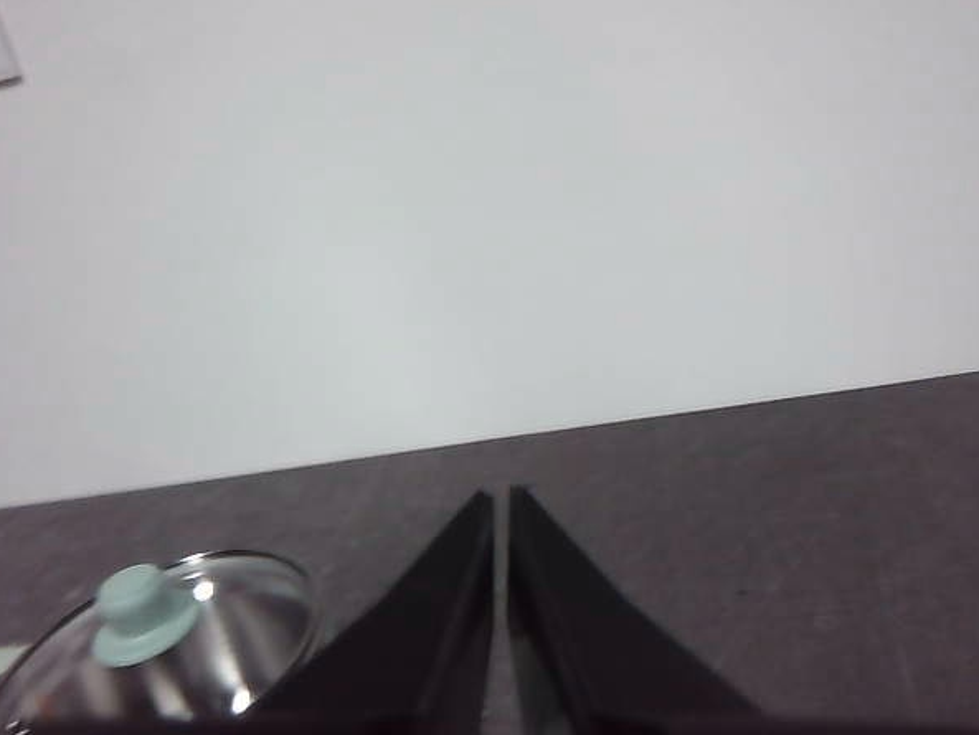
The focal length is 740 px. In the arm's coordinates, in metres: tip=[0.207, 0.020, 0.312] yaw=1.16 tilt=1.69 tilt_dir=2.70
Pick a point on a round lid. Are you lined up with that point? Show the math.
Round lid: at (162, 661)
Going straight down, the gripper lands: below the picture
Error right in the picture ≈ -0.194 m
Error up in the picture ≈ 0.192 m
Picture right, in the arm's axes = (cos(yaw), sin(yaw)) = (cos(1.16), sin(1.16)) = (0.399, 0.917)
Picture up, in the arm's axes = (-sin(yaw), cos(yaw)) = (-0.917, 0.399)
Move = error right · picture right + error up · picture up = -0.194 · (0.399, 0.917) + 0.192 · (-0.917, 0.399) = (-0.253, -0.101) m
Goal = tip + move = (0.207, 0.020) + (-0.253, -0.101) = (-0.046, -0.081) m
Length of the move = √((-0.253)² + (-0.101)²) = 0.272 m
Lined up (within 0.02 m)? 0.272 ≥ 0.02, so no
